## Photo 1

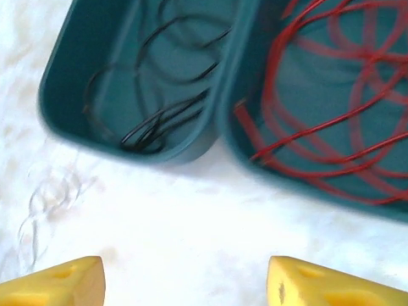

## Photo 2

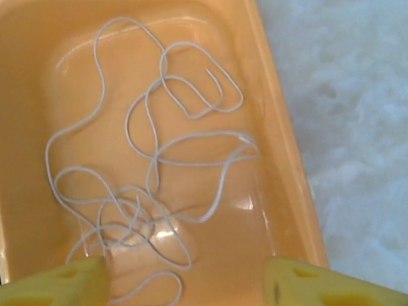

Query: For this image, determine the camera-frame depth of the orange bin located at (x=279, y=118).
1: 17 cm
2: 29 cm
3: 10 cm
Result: 1
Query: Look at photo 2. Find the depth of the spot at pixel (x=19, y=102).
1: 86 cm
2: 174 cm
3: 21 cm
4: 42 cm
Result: 3
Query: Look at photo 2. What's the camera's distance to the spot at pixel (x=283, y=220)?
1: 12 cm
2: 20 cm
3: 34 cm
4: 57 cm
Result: 2
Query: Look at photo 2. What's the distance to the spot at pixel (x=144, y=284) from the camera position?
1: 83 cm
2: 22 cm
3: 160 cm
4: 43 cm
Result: 2
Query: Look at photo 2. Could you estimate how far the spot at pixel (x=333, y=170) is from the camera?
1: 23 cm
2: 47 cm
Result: 1
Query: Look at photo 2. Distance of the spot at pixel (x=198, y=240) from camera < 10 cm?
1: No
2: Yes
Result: 1
